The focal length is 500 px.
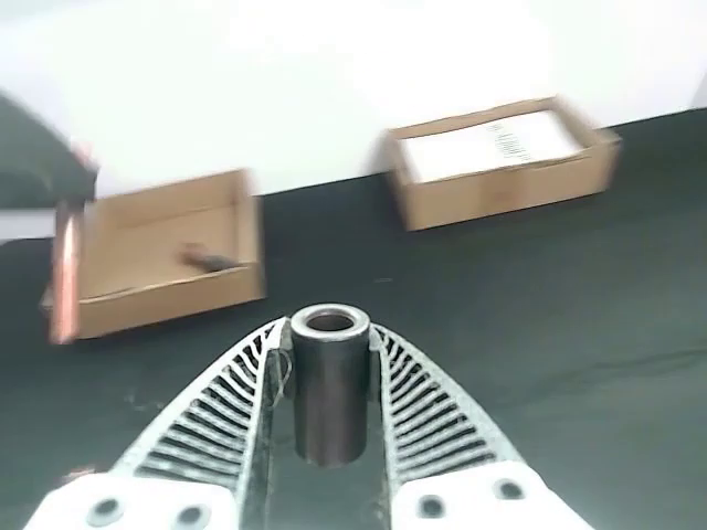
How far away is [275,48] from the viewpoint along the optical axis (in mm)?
487

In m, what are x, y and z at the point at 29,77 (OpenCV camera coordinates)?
(-0.300, -0.167, 0.469)

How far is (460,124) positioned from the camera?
56.1 cm

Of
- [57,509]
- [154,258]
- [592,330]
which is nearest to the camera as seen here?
[57,509]

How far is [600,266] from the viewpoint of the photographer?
1.373ft

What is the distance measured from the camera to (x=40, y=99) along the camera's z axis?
0.48 meters

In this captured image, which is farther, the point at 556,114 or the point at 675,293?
the point at 556,114

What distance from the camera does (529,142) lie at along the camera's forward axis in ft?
1.68

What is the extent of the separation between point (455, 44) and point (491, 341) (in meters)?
0.31

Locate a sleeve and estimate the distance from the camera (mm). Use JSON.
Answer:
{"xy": [329, 391], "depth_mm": 125}

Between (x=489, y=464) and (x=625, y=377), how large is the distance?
0.30 metres

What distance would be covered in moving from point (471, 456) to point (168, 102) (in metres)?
0.50

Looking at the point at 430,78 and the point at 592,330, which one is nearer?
the point at 592,330

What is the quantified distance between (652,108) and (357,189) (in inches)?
14.18

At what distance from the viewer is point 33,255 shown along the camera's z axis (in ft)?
1.91

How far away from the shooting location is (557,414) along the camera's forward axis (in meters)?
0.32

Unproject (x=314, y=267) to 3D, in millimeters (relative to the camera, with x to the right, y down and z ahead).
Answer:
(-34, 11, 478)

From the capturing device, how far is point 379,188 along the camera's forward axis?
0.57m
